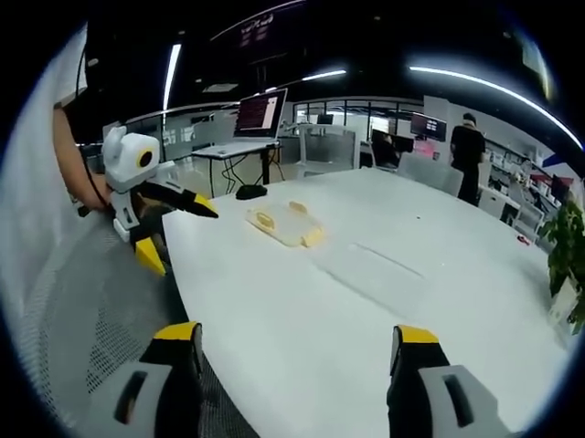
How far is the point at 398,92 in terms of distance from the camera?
3257 mm

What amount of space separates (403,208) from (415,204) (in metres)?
0.08

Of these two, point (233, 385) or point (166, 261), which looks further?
point (166, 261)

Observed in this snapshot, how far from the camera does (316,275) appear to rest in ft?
0.94

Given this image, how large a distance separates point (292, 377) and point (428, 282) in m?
0.26

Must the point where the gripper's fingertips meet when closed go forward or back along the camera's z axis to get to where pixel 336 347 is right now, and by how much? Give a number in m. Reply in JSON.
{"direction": "forward", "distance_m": 0.056}

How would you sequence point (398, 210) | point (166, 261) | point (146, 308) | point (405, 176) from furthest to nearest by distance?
point (405, 176) > point (398, 210) > point (166, 261) > point (146, 308)

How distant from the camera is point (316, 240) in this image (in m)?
0.37

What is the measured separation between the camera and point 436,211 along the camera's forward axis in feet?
1.66

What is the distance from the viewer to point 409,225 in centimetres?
42.1

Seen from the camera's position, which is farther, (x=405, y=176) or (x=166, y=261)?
(x=405, y=176)

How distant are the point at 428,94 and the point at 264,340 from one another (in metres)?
5.30

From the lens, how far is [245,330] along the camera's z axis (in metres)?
0.20

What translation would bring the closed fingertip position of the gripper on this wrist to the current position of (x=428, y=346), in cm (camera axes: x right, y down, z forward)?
(5.5, 0.0, -6.3)

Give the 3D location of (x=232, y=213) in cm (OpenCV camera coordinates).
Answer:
(-15.6, -4.9, 47.8)

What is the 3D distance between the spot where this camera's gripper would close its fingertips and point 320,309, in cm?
11.5

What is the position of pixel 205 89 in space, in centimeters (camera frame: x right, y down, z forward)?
(-229.7, -375.2, 360.0)

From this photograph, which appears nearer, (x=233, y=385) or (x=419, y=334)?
(x=419, y=334)

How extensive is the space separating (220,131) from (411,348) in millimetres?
5391

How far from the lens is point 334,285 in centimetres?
26.8

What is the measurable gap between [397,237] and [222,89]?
5.59 meters

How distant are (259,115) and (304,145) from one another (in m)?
0.64

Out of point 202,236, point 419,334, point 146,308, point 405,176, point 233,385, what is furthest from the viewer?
point 405,176

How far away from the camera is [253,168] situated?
3.74 m

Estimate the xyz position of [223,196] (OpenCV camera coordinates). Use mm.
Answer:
(-228, -120, 595)

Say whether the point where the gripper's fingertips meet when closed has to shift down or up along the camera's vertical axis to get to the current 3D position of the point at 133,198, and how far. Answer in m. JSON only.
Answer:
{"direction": "up", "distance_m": 0.104}

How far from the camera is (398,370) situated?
63 millimetres
